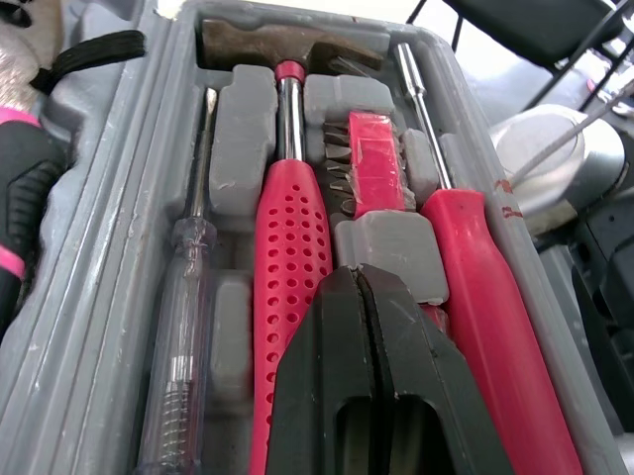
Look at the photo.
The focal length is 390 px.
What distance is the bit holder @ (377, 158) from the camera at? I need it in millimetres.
126 mm
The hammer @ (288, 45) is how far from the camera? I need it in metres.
0.150 m
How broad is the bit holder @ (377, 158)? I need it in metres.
0.025 m
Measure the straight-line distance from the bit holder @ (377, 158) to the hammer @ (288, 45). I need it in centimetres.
6.3 cm
